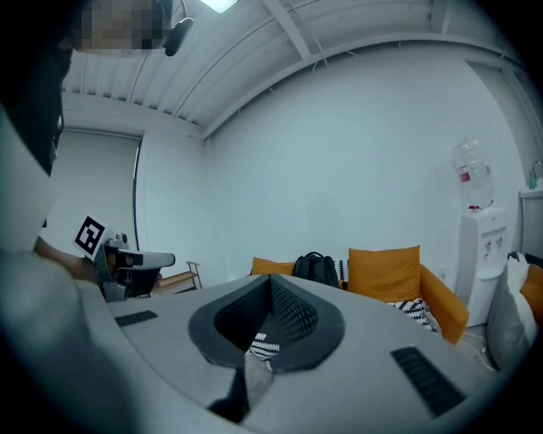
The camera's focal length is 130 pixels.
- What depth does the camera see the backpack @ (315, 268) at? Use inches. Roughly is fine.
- 32 in
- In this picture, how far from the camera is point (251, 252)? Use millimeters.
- 1435 mm
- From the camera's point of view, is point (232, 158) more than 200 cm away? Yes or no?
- no
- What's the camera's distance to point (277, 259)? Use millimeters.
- 1263 mm
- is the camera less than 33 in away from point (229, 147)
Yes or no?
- no
